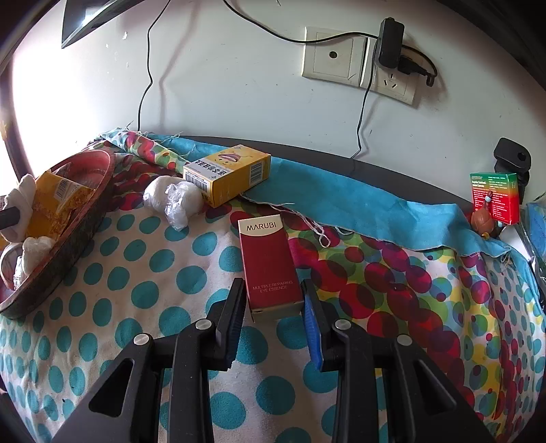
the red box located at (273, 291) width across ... 0.027 m
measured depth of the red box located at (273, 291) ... 0.103 m
